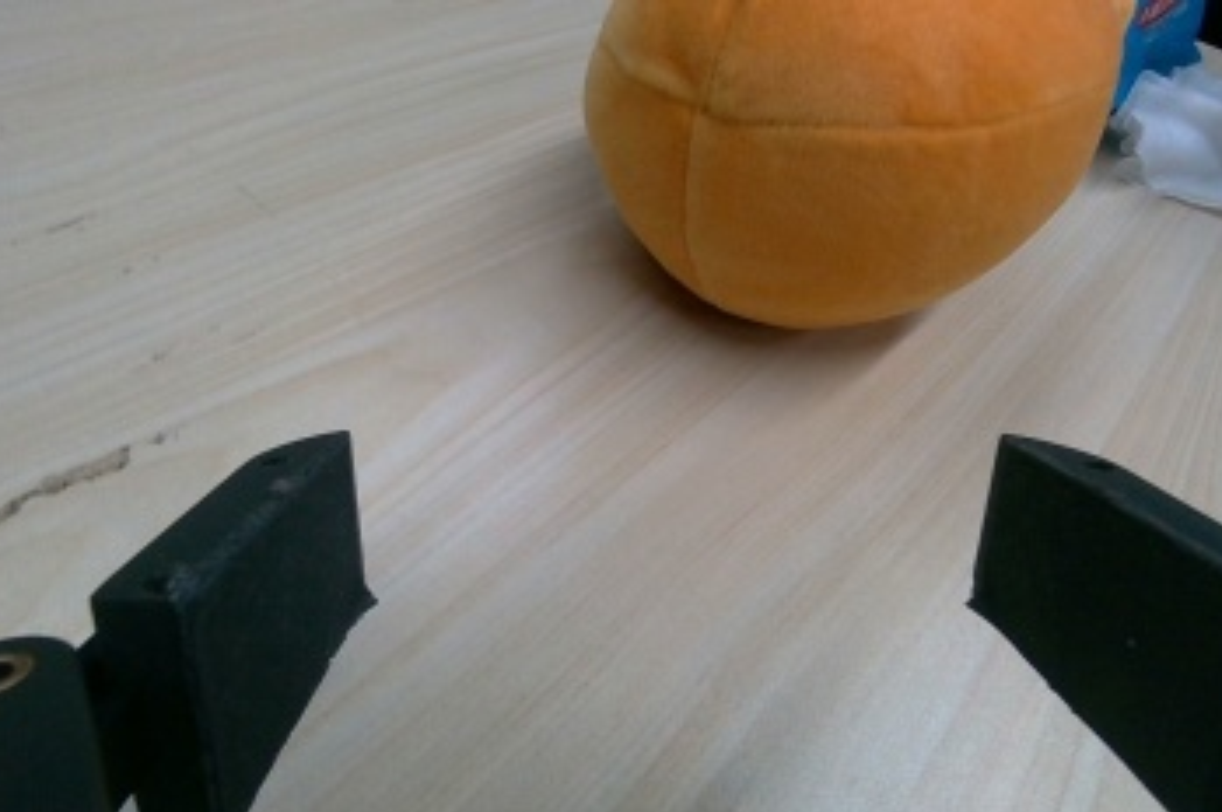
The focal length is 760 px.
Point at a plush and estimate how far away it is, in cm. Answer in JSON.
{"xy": [842, 138], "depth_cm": 14.7}
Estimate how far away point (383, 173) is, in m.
0.241
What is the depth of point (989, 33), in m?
0.143
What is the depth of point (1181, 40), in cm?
34.7
